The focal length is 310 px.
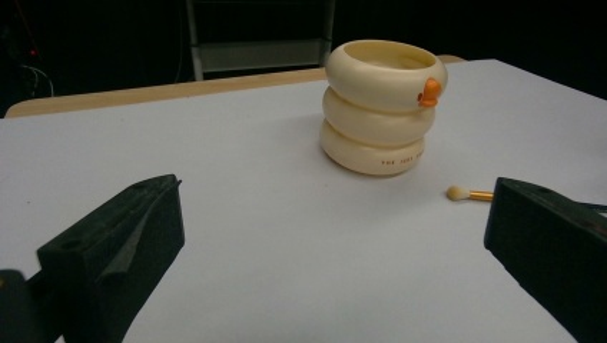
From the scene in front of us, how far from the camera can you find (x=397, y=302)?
0.625 ft

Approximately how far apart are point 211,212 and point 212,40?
62.29 inches

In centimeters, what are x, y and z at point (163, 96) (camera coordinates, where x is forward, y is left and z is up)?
(43.5, 19.7, 10.6)

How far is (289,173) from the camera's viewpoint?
0.939 feet

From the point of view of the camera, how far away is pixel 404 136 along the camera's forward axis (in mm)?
259

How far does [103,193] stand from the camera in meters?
0.248

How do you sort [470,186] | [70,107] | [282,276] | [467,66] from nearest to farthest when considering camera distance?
[282,276], [470,186], [70,107], [467,66]

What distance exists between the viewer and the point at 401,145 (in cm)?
26.9

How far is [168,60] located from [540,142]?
1707 mm

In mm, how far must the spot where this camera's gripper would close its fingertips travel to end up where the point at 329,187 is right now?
161

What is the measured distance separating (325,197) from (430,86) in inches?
4.70

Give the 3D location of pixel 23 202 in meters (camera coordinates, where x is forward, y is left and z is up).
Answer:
(0.235, 0.213, -0.023)

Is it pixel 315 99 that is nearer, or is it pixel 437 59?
pixel 437 59

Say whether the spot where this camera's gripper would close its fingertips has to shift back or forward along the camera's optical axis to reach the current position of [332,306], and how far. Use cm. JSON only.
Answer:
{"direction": "forward", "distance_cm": 7.2}

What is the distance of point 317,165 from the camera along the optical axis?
0.300 m

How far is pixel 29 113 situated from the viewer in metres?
0.384

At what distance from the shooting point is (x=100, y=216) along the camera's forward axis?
64 mm

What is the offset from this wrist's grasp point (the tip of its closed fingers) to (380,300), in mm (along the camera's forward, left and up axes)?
(77, -37, -72)

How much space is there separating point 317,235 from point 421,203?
9.8 centimetres

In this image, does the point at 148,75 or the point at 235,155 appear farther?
the point at 148,75

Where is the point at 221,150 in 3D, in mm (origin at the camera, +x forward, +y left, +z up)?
(309, 82, 21)

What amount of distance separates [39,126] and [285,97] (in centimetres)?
27.4

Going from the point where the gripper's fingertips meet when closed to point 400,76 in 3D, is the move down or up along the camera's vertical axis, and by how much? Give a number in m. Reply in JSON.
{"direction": "up", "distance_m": 0.079}

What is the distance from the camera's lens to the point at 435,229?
24.2cm

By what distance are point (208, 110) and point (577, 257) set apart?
14.41 inches

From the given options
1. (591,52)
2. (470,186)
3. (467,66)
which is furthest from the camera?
(591,52)

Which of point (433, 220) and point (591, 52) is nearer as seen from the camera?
point (433, 220)
